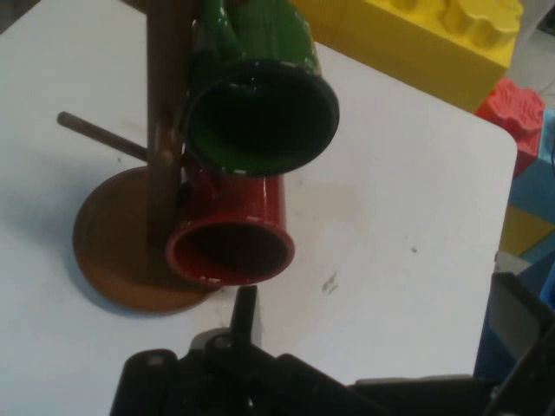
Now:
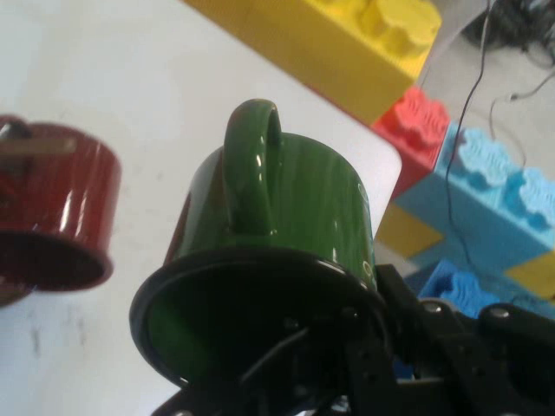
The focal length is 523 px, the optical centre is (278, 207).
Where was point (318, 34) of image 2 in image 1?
[403, 40]
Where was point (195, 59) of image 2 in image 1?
hidden
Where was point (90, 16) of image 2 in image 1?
hidden
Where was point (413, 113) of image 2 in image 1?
[507, 104]
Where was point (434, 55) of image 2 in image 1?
[520, 44]
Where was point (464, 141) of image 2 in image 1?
out of view
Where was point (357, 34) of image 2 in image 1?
[442, 34]
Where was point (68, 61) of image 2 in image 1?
hidden
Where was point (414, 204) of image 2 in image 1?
[521, 194]
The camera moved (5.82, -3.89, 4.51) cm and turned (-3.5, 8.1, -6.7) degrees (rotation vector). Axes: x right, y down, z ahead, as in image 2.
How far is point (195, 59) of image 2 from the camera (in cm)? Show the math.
Match in image 1: hidden, so can't triangulate
Estimated depth ≈ 58.7 cm
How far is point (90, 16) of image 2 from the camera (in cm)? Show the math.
Match in image 1: hidden, so can't triangulate
Estimated depth ≈ 55.3 cm
